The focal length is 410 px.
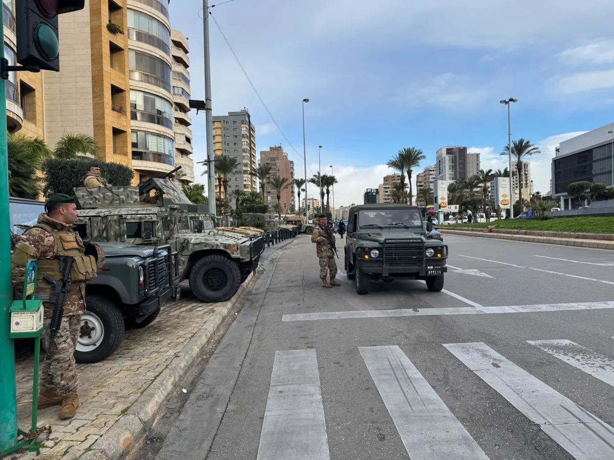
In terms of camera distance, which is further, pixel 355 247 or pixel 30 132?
pixel 30 132

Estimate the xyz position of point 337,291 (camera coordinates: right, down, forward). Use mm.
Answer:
(698, 1380, 9156)

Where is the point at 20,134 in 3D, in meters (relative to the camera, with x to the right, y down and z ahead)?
(-11.55, -3.87, 16.38)

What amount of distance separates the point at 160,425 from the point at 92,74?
34172 millimetres

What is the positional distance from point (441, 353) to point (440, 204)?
48.8m

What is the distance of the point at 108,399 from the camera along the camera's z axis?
11.7 ft

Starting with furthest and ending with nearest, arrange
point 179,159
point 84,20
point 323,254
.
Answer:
1. point 179,159
2. point 84,20
3. point 323,254

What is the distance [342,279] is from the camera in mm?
10961

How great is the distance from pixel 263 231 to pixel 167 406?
22.4 m

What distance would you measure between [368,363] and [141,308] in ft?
8.56

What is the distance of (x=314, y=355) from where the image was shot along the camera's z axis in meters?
4.84

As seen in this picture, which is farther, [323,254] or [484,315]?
[323,254]

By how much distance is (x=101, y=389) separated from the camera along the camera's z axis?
3.80 metres

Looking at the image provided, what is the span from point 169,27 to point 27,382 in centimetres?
4337

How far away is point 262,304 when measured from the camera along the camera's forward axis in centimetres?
815

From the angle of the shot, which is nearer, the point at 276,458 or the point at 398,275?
the point at 276,458

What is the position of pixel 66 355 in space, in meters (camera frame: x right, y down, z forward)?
(-1.93, 1.01, 3.25)

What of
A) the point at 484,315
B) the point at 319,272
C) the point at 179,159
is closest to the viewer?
the point at 484,315

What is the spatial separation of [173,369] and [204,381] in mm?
349

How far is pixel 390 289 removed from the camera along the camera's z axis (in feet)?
30.1

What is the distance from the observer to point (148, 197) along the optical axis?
9.33 m

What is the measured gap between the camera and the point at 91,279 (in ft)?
11.4

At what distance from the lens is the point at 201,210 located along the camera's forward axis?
34.6 feet
